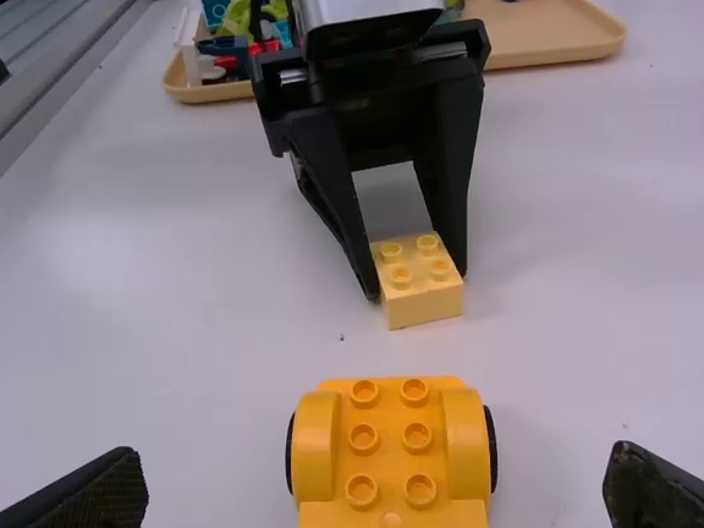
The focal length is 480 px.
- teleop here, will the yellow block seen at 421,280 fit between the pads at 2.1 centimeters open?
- no
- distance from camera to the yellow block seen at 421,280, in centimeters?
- about 19.5 centimeters
